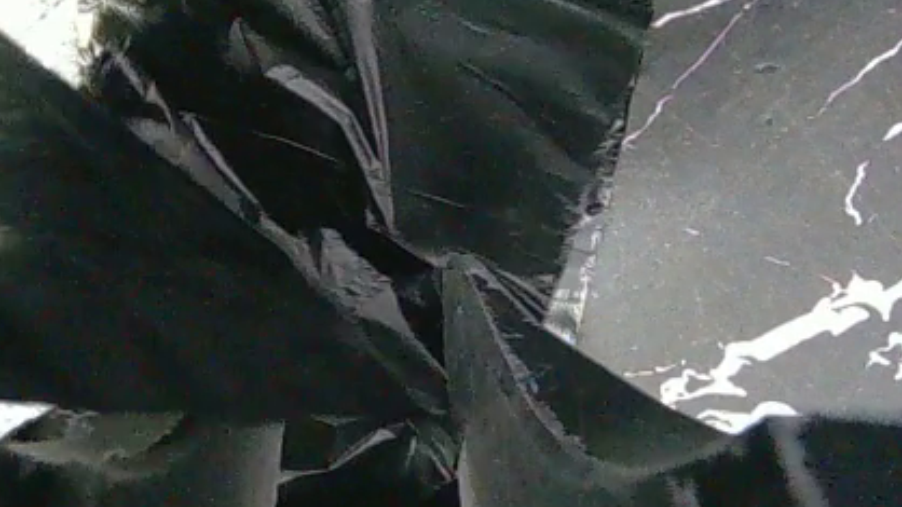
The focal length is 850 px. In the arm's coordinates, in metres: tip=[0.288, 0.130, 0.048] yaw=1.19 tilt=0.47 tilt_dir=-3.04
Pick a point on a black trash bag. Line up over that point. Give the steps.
Black trash bag: at (398, 106)
Where the gripper would land: (399, 209)
Error right in the picture ≈ -0.001 m
Error up in the picture ≈ 0.020 m
Picture right, in the arm's axes = (cos(yaw), sin(yaw)) = (cos(1.19), sin(1.19)) = (0.372, 0.928)
Picture up, in the arm's axes = (-sin(yaw), cos(yaw)) = (-0.928, 0.372)
Move = error right * picture right + error up * picture up = -0.001 * (0.372, 0.928) + 0.020 * (-0.928, 0.372) = (-0.019, 0.007) m
Target = tip + move = (0.288, 0.130) + (-0.019, 0.007) = (0.269, 0.137) m
Distance to move = sqrt((-0.019)^2 + 0.007^2) = 0.02025 m
Already lined up (within 0.02 m)? 0.02025 >= 0.02, so no
